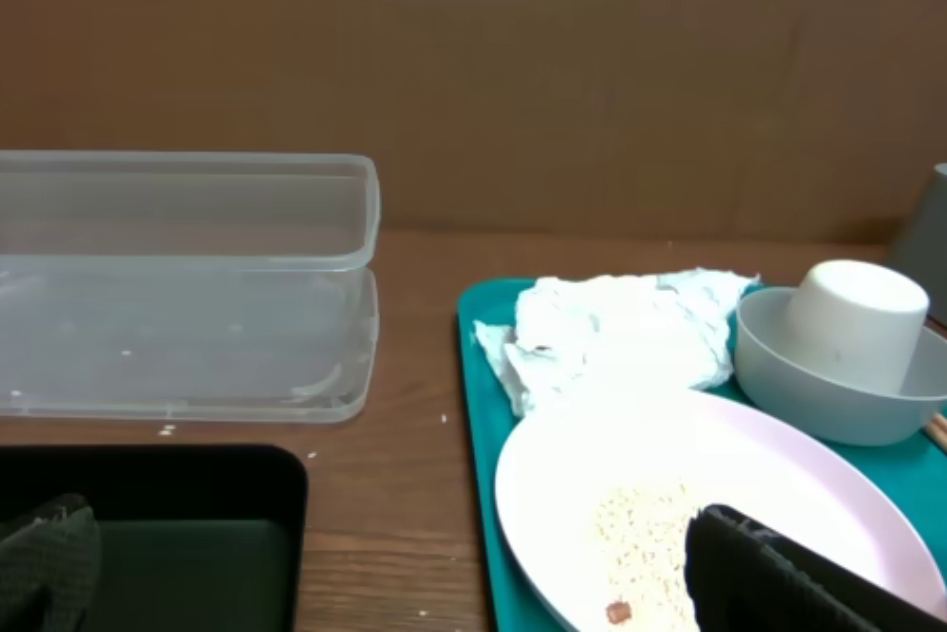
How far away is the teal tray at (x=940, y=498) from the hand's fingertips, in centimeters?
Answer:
36.8 cm
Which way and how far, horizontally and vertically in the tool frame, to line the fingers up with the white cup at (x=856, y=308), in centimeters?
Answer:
right: 24.7 cm; down: 7.0 cm
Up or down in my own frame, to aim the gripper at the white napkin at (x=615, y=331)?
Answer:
down
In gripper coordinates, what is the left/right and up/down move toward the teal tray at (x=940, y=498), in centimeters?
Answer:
right: 28.5 cm; down: 15.6 cm
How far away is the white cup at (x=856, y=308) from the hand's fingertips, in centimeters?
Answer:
34.1 cm
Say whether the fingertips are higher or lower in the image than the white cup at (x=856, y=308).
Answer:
lower
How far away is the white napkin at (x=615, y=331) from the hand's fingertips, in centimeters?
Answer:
32.4 cm
